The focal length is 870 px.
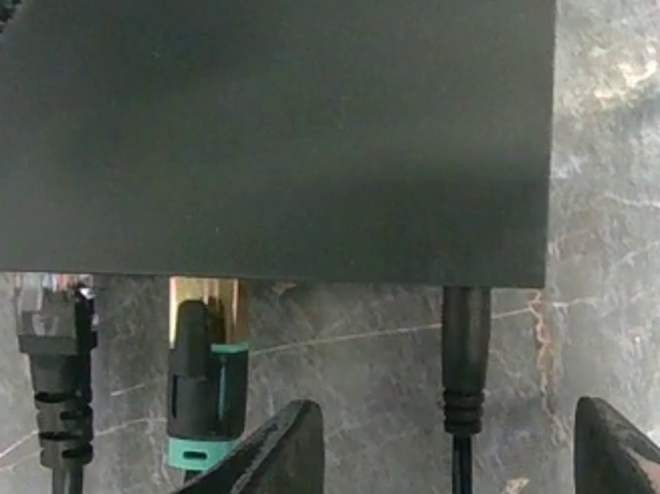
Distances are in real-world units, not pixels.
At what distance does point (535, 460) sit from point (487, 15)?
81mm

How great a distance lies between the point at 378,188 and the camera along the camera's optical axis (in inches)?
5.36

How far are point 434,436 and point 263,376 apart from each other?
0.035 m

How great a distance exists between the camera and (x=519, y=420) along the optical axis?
0.520 feet

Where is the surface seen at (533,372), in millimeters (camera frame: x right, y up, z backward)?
(38, -23, -157)

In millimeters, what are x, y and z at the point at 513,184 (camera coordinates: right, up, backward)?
(28, 9, -131)

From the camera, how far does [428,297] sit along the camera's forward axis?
0.526 ft

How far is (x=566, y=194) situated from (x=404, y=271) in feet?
0.124

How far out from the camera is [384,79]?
135mm

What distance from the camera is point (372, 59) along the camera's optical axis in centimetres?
13.5

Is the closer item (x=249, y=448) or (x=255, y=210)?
(x=249, y=448)

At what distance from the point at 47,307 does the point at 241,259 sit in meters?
0.040

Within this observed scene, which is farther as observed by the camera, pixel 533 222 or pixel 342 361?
pixel 342 361

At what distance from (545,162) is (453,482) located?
0.211 feet

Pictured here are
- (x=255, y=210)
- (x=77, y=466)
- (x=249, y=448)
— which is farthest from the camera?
(x=77, y=466)

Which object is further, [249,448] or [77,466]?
[77,466]

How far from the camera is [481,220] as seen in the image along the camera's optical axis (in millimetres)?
133

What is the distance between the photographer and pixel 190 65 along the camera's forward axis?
0.463 ft

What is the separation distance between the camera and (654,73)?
149mm

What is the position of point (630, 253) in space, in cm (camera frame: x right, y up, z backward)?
(5.4, -0.1, -15.2)

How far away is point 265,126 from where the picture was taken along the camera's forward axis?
0.457 ft

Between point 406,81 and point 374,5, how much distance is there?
0.012 meters

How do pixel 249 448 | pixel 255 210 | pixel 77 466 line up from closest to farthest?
pixel 249 448, pixel 255 210, pixel 77 466
